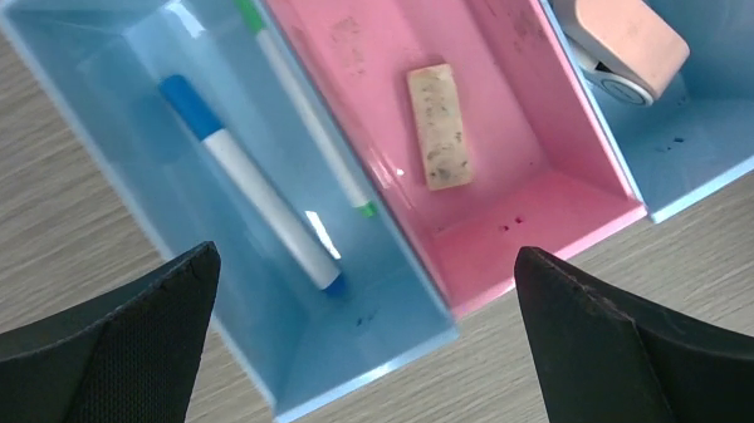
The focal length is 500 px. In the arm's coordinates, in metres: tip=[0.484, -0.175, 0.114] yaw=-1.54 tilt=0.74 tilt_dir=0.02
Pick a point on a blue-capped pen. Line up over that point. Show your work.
Blue-capped pen: at (249, 192)
Where the gripper would land: (371, 208)
Error right in the picture: about -0.056 m
Error up in the picture: about 0.008 m
Picture right, in the arm's axes = (cos(yaw), sin(yaw)) = (cos(-1.54), sin(-1.54)) = (0.031, -1.000)
Picture up, in the arm's axes = (-sin(yaw), cos(yaw)) = (1.000, 0.031)
Move = error right * picture right + error up * picture up = -0.056 * (0.031, -1.000) + 0.008 * (1.000, 0.031) = (0.006, 0.056) m
Target = tip + move = (0.484, -0.175) + (0.006, 0.056) = (0.490, -0.119) m
Distance to move = sqrt(0.006^2 + 0.056^2) = 0.056 m
Lined up to begin with (within 0.02 m)? 0.056 >= 0.02, so no
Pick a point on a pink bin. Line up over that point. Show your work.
Pink bin: at (382, 3)
Where the gripper would land: (371, 208)
Error right in the picture: about 0.005 m
Error up in the picture: about 0.092 m
Picture right, in the arm's axes = (cos(yaw), sin(yaw)) = (cos(-1.54), sin(-1.54)) = (0.031, -1.000)
Picture up, in the arm's axes = (-sin(yaw), cos(yaw)) = (1.000, 0.031)
Move = error right * picture right + error up * picture up = 0.005 * (0.031, -1.000) + 0.092 * (1.000, 0.031) = (0.092, -0.002) m
Target = tip + move = (0.484, -0.175) + (0.092, -0.002) = (0.576, -0.177) m
Distance to move = sqrt(0.092^2 + (-0.002)^2) = 0.092 m
Lined up to begin with (within 0.02 m)? 0.092 >= 0.02, so no
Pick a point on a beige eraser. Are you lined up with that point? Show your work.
Beige eraser: at (439, 124)
Where the gripper would land: (371, 208)
Error right in the picture: about 0.030 m
Error up in the picture: about 0.039 m
Picture right, in the arm's axes = (cos(yaw), sin(yaw)) = (cos(-1.54), sin(-1.54)) = (0.031, -1.000)
Picture up, in the arm's axes = (-sin(yaw), cos(yaw)) = (1.000, 0.031)
Move = error right * picture right + error up * picture up = 0.030 * (0.031, -1.000) + 0.039 * (1.000, 0.031) = (0.040, -0.029) m
Target = tip + move = (0.484, -0.175) + (0.040, -0.029) = (0.524, -0.204) m
Distance to move = sqrt(0.040^2 + (-0.029)^2) = 0.049 m
Lined up (within 0.02 m)? 0.049 >= 0.02, so no
